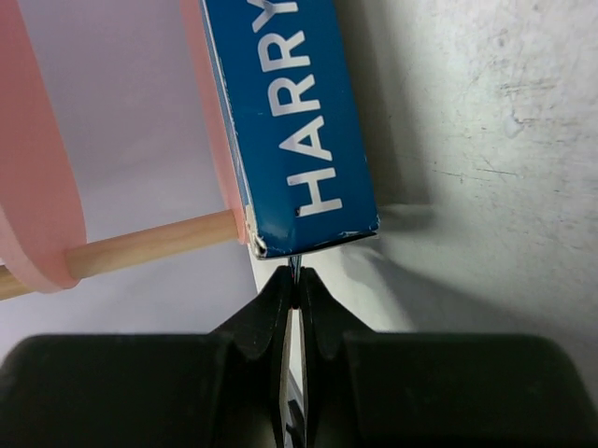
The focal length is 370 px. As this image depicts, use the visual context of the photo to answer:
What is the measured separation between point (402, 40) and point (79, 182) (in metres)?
0.535

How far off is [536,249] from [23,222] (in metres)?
0.304

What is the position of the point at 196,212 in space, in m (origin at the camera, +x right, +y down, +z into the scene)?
(-0.157, -0.016, 0.574)

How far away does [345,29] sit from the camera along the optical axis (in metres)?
0.123

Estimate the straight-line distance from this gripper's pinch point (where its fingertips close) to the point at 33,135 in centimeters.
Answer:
28.7

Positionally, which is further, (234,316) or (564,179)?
(234,316)

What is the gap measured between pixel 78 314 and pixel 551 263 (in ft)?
2.054

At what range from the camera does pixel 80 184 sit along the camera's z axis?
1.689 ft

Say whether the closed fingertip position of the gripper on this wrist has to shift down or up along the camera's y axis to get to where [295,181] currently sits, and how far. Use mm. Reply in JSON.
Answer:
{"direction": "up", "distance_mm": 30}

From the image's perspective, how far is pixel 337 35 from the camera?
107 millimetres

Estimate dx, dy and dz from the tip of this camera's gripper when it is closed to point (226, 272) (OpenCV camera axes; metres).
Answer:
(-0.114, 0.063, 0.460)

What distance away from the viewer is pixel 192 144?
0.551m

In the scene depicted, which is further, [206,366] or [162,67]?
[162,67]

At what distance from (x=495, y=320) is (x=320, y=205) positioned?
52mm

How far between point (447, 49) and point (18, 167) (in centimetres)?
30.0

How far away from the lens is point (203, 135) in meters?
0.554

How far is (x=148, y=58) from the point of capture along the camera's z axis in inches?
20.02

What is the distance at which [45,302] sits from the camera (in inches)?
20.98

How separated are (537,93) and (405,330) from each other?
0.305 feet

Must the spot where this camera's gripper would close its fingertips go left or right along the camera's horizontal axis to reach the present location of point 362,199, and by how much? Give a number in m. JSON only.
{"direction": "right", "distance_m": 0.022}

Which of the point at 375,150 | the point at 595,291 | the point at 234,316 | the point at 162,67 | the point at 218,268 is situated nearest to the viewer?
the point at 595,291

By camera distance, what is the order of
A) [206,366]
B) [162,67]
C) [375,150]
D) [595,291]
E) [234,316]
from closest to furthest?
[206,366]
[595,291]
[234,316]
[375,150]
[162,67]

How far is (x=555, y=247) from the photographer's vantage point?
6.7 cm

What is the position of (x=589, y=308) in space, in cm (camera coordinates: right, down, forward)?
(5.1, 1.5, 6.4)

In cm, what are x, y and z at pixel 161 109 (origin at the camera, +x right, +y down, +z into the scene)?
(-19.6, -16.3, 52.8)

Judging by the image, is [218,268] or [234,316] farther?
[218,268]

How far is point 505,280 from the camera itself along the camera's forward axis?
3.20 inches
